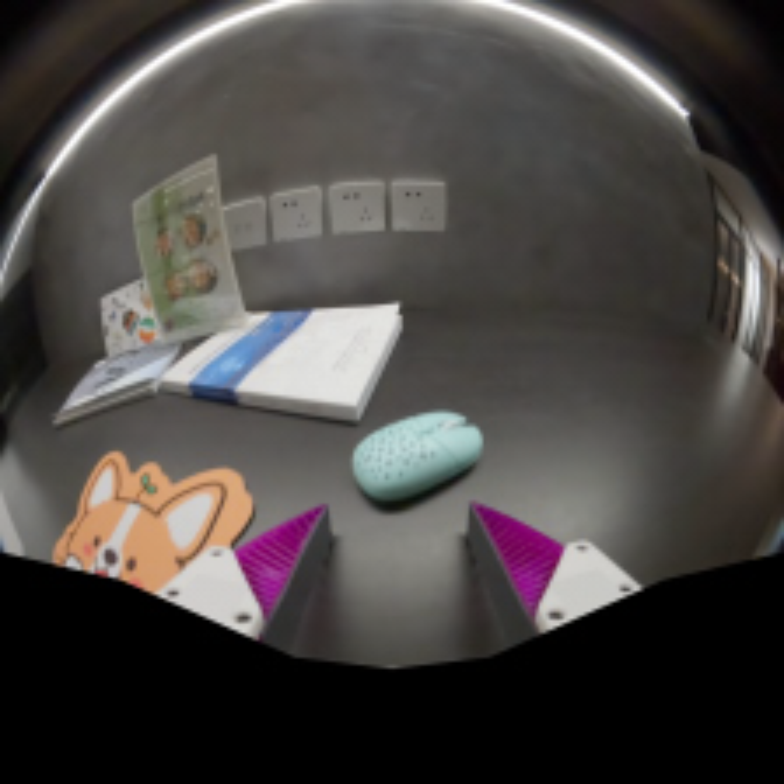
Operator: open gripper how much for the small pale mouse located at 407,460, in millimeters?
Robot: 56 millimeters or so.
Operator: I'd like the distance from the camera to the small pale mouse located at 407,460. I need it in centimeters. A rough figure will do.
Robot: 21 centimeters.
